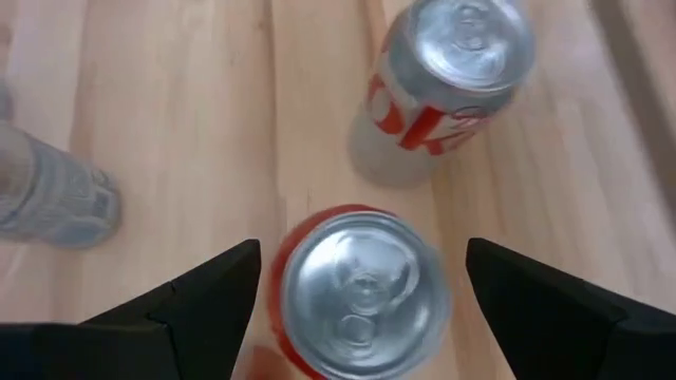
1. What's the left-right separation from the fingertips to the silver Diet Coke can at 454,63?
right by 38 mm
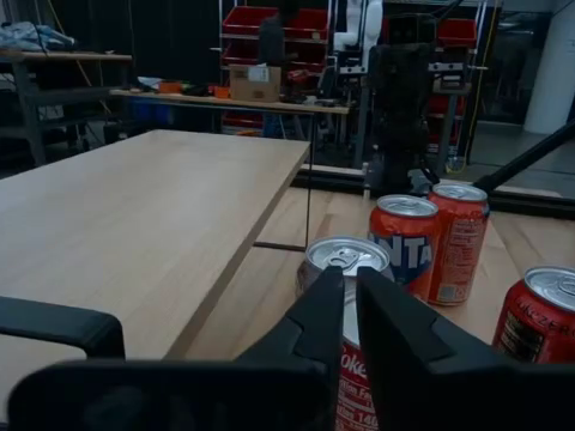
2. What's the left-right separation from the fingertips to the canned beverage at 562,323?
right by 125 mm
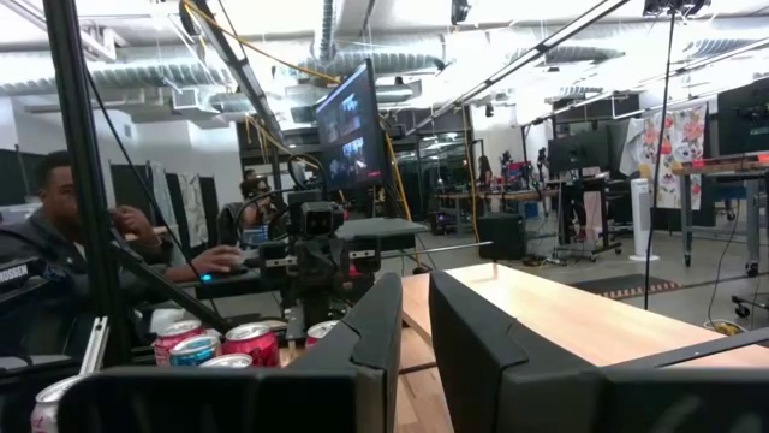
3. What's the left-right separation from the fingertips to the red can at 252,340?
left by 164 mm
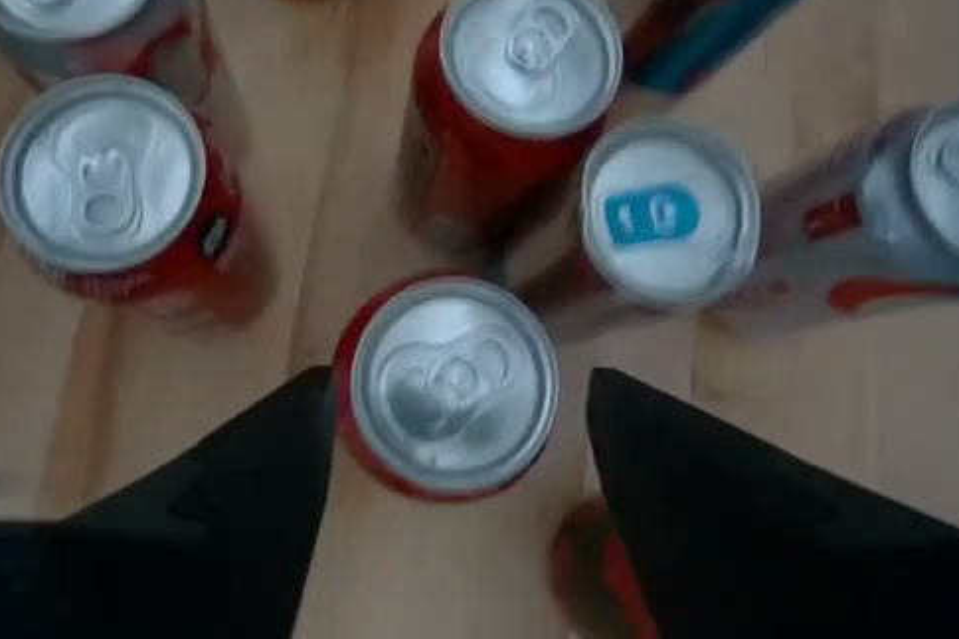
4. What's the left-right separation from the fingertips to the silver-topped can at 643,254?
right by 51 mm
